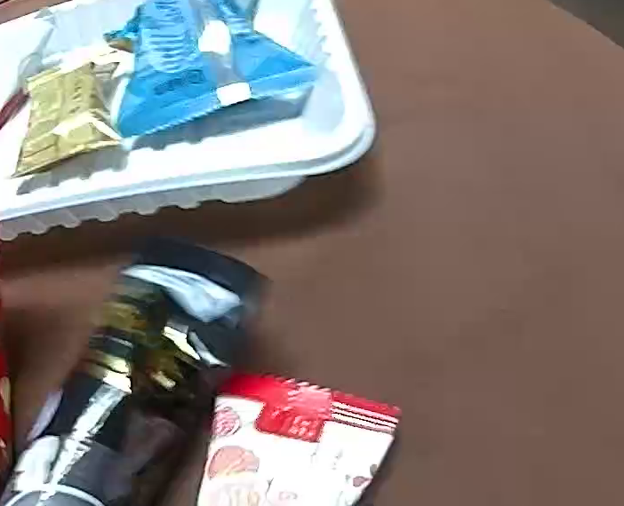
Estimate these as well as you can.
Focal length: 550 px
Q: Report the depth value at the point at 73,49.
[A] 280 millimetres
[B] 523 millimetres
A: A
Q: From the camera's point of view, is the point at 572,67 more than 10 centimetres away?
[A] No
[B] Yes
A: B
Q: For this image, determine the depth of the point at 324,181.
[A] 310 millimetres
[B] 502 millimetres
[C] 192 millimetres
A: C
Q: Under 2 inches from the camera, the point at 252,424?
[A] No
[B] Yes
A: A
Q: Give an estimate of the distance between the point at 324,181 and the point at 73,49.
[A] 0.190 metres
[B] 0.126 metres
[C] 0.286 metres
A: A
